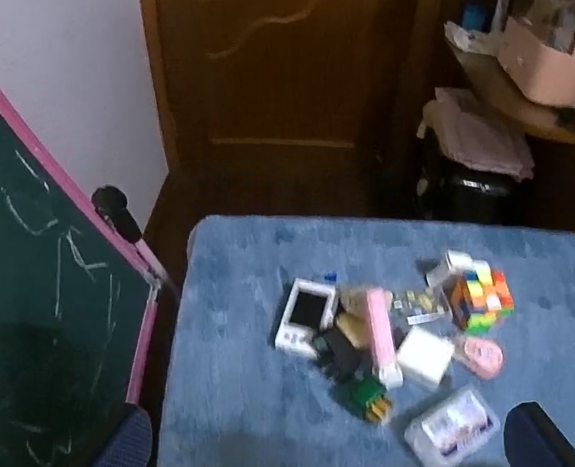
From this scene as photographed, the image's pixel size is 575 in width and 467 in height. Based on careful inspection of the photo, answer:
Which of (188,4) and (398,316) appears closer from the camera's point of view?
(398,316)

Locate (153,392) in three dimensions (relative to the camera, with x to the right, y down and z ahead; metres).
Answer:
(-0.216, 0.244, 0.626)

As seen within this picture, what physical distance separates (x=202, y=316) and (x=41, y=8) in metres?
0.717

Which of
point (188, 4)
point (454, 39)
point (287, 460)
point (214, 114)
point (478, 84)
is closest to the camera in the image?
point (287, 460)

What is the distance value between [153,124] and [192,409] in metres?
1.211

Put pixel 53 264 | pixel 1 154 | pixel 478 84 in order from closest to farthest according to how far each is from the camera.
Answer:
pixel 1 154 < pixel 53 264 < pixel 478 84

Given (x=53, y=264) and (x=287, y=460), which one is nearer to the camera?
(x=287, y=460)

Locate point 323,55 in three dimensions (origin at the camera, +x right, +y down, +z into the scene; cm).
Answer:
(10.5, -56.6, 128.8)

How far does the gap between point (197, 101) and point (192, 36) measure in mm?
246

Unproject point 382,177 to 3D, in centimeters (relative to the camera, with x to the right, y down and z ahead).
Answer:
(35.9, -21.7, 160.9)

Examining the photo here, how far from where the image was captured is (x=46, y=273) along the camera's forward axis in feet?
1.550

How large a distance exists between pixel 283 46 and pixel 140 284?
935 millimetres

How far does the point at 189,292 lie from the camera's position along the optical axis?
52.1 centimetres

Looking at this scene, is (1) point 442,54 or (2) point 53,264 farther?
(1) point 442,54

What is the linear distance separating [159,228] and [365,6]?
996 mm

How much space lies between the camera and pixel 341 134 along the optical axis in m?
1.503

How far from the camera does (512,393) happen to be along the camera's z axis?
1.368 ft

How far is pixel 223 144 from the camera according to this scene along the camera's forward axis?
5.093 feet

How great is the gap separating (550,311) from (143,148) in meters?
1.249

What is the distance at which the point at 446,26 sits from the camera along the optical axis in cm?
104.5

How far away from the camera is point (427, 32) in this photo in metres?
1.166

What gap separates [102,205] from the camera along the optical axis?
23.23 inches

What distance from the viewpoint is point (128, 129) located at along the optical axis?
1215mm
